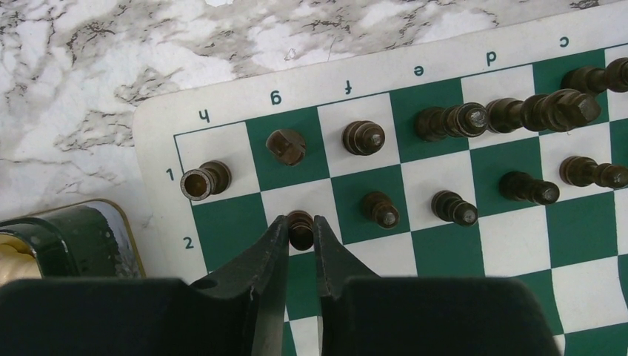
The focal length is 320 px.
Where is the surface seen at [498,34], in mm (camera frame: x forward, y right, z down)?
(159, 91, -74)

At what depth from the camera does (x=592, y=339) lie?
0.181m

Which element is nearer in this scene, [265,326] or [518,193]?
[265,326]

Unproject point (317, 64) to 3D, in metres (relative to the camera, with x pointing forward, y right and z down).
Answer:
(0.160, 0.000, -0.059)

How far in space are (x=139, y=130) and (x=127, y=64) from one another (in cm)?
3.3

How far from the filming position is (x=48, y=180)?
16.7 centimetres

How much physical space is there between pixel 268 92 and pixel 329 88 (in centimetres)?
3.1

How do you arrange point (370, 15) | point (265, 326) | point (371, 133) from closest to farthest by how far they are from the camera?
point (265, 326) < point (371, 133) < point (370, 15)

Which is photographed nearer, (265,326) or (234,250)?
(265,326)

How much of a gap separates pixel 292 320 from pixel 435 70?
15.3cm

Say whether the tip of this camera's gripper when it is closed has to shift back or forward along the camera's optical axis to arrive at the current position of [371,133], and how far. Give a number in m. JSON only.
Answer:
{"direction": "back", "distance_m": 0.024}

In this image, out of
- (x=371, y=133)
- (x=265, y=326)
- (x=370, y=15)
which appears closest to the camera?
(x=265, y=326)

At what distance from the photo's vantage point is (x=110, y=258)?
15.1 cm

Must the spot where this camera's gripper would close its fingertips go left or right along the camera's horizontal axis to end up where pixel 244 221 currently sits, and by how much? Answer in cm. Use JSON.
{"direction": "left", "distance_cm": 3.1}

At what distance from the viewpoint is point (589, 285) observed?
0.177 metres

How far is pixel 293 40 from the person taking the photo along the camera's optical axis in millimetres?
159

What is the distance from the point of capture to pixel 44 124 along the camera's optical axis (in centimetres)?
16.3

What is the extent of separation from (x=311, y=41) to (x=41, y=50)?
13.5cm

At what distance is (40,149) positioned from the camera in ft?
0.540

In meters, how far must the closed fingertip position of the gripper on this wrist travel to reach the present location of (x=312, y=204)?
0.022

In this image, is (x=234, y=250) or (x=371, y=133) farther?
(x=234, y=250)

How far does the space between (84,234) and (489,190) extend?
0.642ft

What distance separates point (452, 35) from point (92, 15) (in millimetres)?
179

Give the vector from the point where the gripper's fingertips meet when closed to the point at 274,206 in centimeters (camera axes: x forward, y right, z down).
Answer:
(2.0, -1.5, -0.6)

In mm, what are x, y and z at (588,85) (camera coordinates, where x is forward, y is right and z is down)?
(151, 129, -46)

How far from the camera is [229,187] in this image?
0.168 metres

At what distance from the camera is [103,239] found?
5.82 inches
